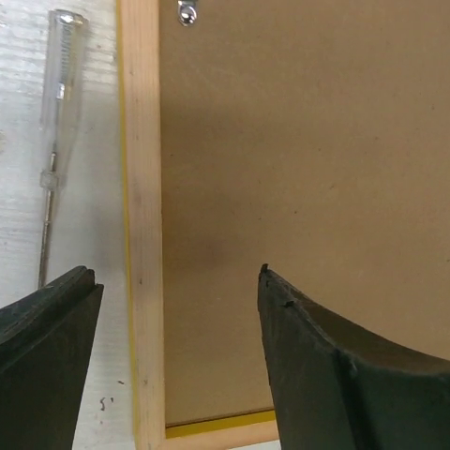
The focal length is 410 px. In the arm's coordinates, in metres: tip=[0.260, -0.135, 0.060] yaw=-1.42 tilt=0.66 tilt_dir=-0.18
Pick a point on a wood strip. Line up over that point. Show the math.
Wood strip: at (148, 89)
Going straight down, the gripper lands at: (154, 238)
Offset right in the image: about -0.002 m
Offset up in the image: about 0.068 m
Image right, in the arm's axes = (cos(yaw), sin(yaw)) = (cos(-1.42), sin(-1.42)) = (0.150, -0.989)
Image up, in the arm's axes = (-sin(yaw), cos(yaw)) = (0.989, 0.150)
Move = offset right * image right + offset up * image up = -0.002 * (0.150, -0.989) + 0.068 * (0.989, 0.150) = (0.067, 0.012) m
Target = tip + move = (0.260, -0.135) + (0.067, 0.012) = (0.327, -0.123) m
Distance to move = sqrt(0.067^2 + 0.012^2) = 0.068 m
Lined up to begin with (within 0.02 m)? 0.068 >= 0.02, so no
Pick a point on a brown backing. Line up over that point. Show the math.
Brown backing: at (374, 121)
Going straight down, the gripper lands at: (154, 238)
Offset right in the image: about 0.112 m
Offset up in the image: about 0.055 m
Image right, in the arm's axes = (cos(yaw), sin(yaw)) = (cos(-1.42), sin(-1.42)) = (0.150, -0.989)
Image up, in the arm's axes = (-sin(yaw), cos(yaw)) = (0.989, 0.150)
Move = offset right * image right + offset up * image up = 0.112 * (0.150, -0.989) + 0.055 * (0.989, 0.150) = (0.071, -0.103) m
Target = tip + move = (0.260, -0.135) + (0.071, -0.103) = (0.331, -0.238) m
Distance to move = sqrt(0.071^2 + (-0.103)^2) = 0.125 m
Lined up to begin with (within 0.02 m)? 0.125 >= 0.02, so no
